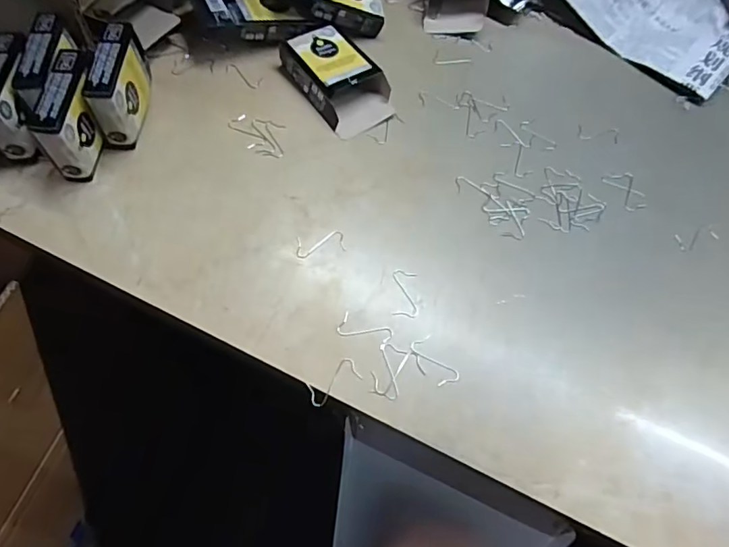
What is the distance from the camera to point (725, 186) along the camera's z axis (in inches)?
16.34

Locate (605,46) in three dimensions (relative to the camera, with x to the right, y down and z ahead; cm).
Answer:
(22.5, -21.2, 47.8)

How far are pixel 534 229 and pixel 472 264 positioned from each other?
2.32 inches

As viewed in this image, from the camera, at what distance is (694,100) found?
1.485 ft

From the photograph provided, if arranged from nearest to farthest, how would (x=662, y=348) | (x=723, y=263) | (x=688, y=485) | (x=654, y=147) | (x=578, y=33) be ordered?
(x=688, y=485) < (x=662, y=348) < (x=723, y=263) < (x=654, y=147) < (x=578, y=33)

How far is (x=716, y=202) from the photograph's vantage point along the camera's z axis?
407 mm

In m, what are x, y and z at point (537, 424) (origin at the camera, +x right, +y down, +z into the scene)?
(0.108, 0.094, 0.318)

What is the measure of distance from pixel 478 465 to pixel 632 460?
9.4 cm

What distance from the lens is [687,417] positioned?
0.321 m

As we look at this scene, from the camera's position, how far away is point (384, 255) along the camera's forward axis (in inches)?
14.28

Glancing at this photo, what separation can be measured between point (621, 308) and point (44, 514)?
1.727ft

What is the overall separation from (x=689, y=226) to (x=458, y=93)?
8.33 inches

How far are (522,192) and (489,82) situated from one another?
11.9cm

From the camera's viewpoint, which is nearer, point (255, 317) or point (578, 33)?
point (255, 317)

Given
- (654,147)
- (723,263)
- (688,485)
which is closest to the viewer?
(688,485)

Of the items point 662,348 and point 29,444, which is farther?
point 29,444

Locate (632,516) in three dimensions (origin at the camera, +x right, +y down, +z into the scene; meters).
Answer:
(0.155, 0.141, 0.296)

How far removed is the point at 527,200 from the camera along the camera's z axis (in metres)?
0.393

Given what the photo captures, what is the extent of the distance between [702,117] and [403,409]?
372mm

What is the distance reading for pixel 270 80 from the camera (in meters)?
0.431

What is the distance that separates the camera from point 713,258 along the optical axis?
38.3cm

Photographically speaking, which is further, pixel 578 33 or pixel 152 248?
pixel 578 33

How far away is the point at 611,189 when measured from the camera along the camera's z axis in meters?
0.403
